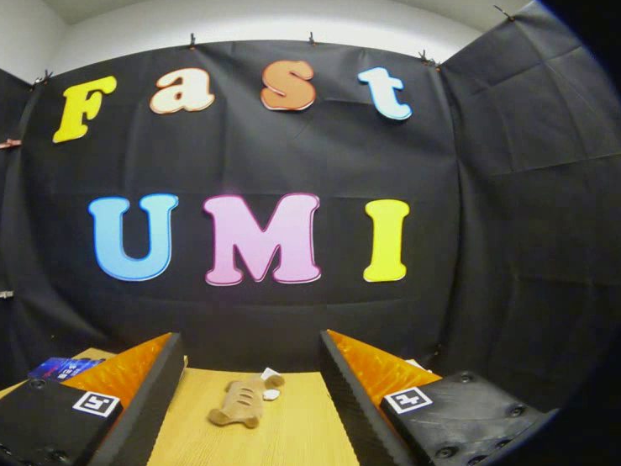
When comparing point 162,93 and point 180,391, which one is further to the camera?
point 162,93

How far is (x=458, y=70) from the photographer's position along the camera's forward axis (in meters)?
0.870

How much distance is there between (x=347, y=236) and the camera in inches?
34.76

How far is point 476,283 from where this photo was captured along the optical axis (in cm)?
88.1

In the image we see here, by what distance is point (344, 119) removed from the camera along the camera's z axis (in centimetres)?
89.8

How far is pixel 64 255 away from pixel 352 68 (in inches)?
55.00

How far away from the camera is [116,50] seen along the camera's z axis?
2.484ft

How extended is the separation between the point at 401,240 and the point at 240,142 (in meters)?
0.653

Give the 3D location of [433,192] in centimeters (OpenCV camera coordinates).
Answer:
(46.6, -16.6, 95.4)

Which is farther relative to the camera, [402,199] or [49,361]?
[402,199]

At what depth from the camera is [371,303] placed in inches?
35.06

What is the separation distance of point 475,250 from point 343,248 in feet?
1.704

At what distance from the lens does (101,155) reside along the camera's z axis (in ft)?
2.393

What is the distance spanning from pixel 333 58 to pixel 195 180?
2.609 feet

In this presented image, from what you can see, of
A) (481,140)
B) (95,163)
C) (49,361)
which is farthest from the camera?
(481,140)

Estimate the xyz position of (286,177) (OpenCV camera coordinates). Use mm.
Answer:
(-73, -202, 851)

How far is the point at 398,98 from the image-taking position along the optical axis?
0.952 meters

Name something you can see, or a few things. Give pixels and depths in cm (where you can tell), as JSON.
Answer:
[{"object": "wooden table", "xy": [288, 458]}, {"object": "small tan shoe", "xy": [241, 402], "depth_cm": 49.2}]
